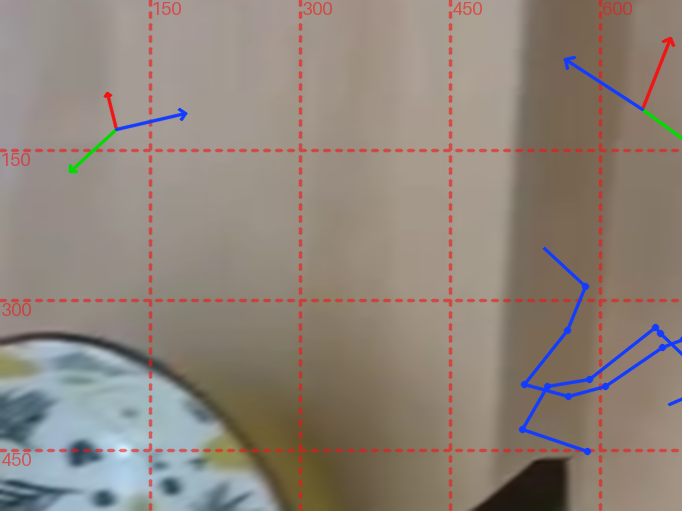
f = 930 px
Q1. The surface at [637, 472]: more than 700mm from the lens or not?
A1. No.

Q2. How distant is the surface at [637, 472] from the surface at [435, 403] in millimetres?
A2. 164mm.

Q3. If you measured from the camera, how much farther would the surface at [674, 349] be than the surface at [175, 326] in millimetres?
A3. 72mm.

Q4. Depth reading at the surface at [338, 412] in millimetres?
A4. 255mm.

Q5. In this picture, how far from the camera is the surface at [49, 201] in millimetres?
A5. 298mm.

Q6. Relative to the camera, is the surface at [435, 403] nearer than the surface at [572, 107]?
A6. Yes.

